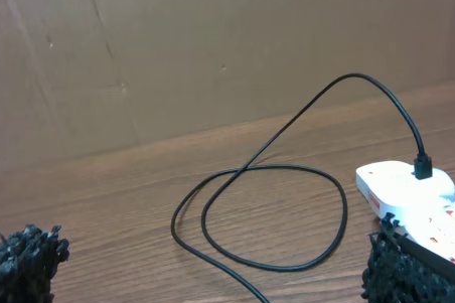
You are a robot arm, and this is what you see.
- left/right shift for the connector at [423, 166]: 18.6 centimetres to the right
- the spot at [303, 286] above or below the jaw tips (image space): below
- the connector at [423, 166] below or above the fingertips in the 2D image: above
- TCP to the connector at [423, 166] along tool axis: 18.1 centimetres
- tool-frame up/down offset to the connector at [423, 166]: 8.4 centimetres down
